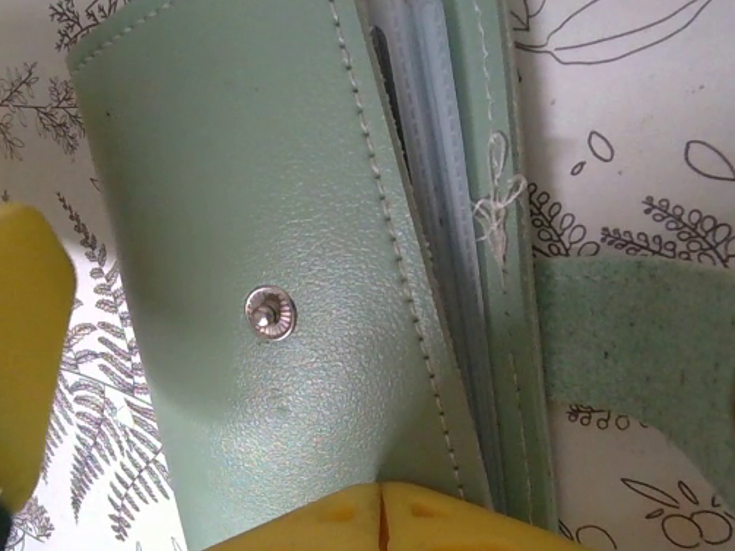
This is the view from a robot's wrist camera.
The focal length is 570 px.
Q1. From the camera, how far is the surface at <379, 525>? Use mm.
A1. 75 millimeters

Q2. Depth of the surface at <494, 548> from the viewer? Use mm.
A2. 69 millimeters

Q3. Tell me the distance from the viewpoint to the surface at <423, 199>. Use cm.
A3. 8.3 centimeters

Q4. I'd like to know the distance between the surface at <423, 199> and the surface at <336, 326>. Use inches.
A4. 0.9 inches

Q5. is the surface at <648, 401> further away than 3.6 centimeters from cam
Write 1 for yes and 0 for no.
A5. 1

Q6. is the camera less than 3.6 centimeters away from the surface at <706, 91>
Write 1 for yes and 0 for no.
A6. 0

